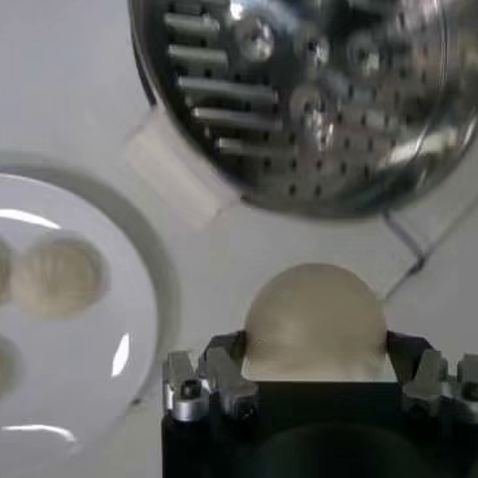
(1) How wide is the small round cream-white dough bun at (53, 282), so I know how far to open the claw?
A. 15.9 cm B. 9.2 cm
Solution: B
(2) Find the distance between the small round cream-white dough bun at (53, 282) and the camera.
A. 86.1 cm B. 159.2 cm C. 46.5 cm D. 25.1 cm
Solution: C
